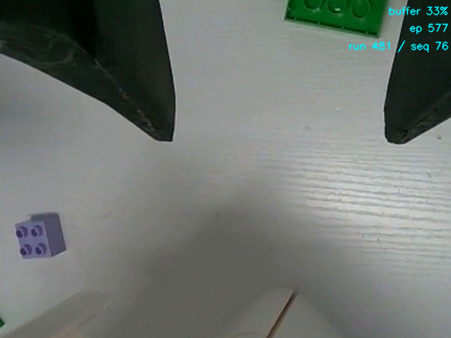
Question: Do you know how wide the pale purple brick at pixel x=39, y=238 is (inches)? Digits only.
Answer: 1.5

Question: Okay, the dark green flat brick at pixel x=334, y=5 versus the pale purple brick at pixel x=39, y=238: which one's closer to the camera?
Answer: dark green flat brick

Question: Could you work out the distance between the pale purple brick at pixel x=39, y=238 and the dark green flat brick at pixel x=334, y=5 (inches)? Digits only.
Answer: 11.9

